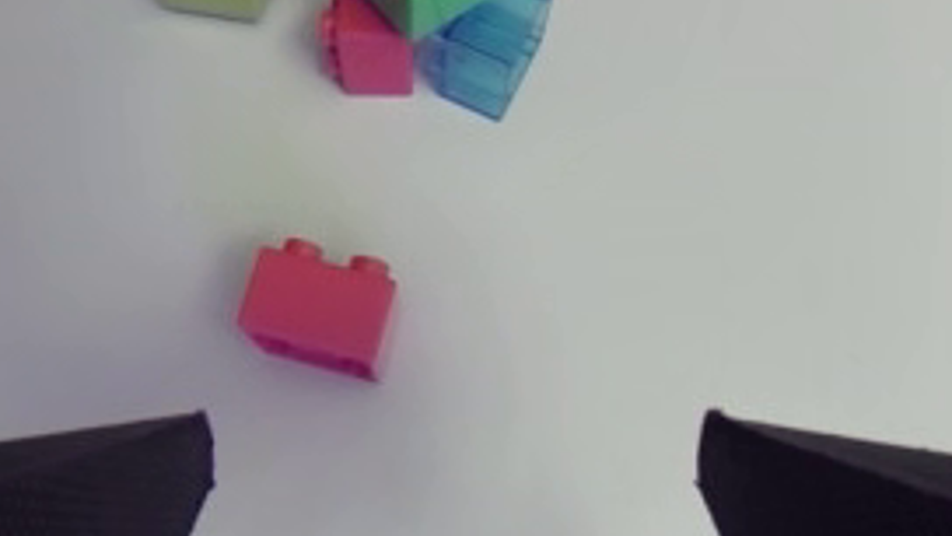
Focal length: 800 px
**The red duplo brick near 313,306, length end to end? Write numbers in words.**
thirty-three millimetres

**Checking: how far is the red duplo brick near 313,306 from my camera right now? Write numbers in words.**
one hundred seventy millimetres

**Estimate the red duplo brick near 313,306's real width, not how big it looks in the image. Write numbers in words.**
twenty-two millimetres

